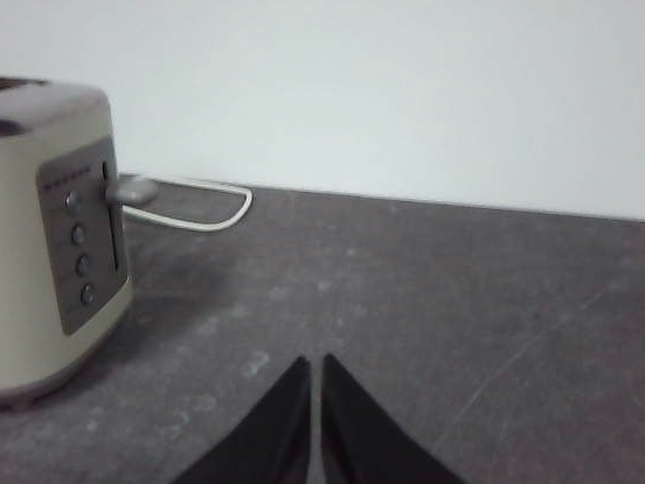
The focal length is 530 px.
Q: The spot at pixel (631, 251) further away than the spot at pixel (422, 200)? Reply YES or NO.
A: NO
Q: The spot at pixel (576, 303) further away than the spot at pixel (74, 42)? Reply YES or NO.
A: NO
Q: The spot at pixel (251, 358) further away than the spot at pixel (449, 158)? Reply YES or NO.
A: NO
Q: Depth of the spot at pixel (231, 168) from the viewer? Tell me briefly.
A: The camera is separated from the spot at pixel (231, 168) by 29.8 inches.
